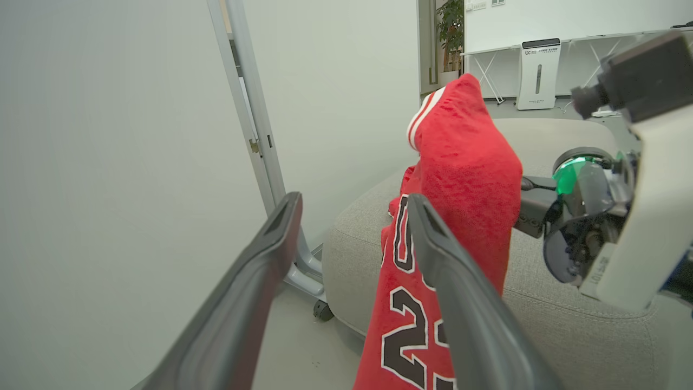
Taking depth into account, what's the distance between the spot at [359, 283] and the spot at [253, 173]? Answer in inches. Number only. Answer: 15.1
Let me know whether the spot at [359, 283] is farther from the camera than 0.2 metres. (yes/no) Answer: yes
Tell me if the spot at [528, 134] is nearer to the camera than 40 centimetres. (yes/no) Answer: no
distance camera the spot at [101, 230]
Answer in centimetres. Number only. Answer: 45.0
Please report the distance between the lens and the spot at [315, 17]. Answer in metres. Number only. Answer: 0.743
